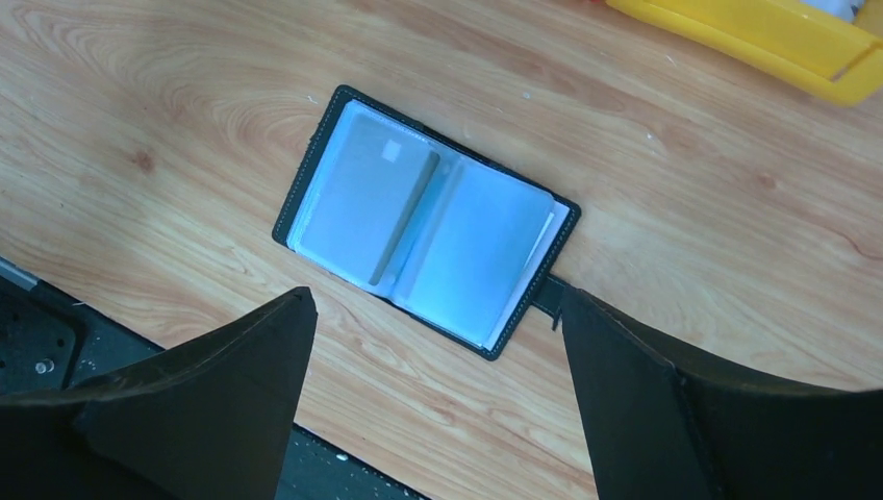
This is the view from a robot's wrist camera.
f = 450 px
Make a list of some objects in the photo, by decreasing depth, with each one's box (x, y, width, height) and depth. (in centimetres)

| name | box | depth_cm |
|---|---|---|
| open black wallet | [273, 85, 308, 275] | 25.6 |
| yellow plastic bin | [606, 0, 277, 105] | 18.6 |

